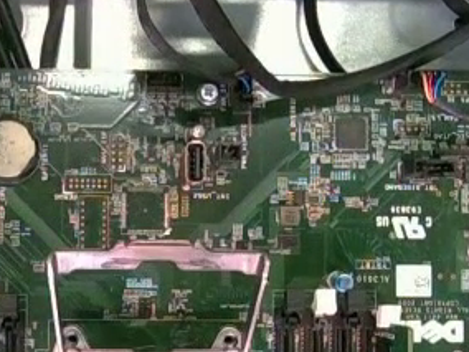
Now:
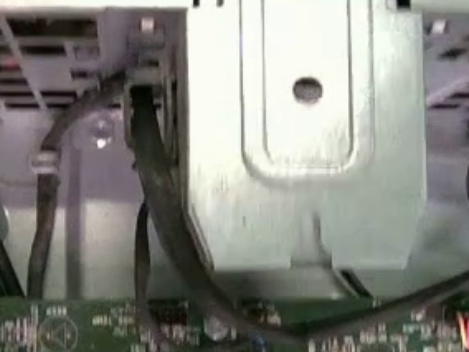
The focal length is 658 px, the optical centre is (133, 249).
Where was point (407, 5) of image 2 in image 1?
out of view
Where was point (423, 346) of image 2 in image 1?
[393, 117]
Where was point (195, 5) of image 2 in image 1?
out of view
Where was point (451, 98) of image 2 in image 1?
out of view
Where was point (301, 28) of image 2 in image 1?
out of view
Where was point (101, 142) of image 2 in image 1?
out of view
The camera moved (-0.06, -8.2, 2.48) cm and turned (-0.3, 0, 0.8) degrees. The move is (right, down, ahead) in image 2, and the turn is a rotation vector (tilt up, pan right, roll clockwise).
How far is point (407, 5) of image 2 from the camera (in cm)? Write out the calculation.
Match in image 1: out of view, so can't triangulate
Estimated depth ~ 13.5 cm
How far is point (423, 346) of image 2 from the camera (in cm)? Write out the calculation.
Match in image 1: (393, 117)
Lens distortion: small
Without the rotation = (393, 117) rotated by (0.3, 0, -0.8) degrees = (391, 110)
Shift in y = 110 - 346 = -236 px
Pixels from centre = 110 - 249 = -139 px
Depth = (focal length * move down - pixels from centre * move ahead) / shift = (658 * (-8.2) - (-139) * 2.48) / (-236) = (-5395.6 - (-344.72)) / (-236) = -5050.88 / (-236) = 21.4 cm
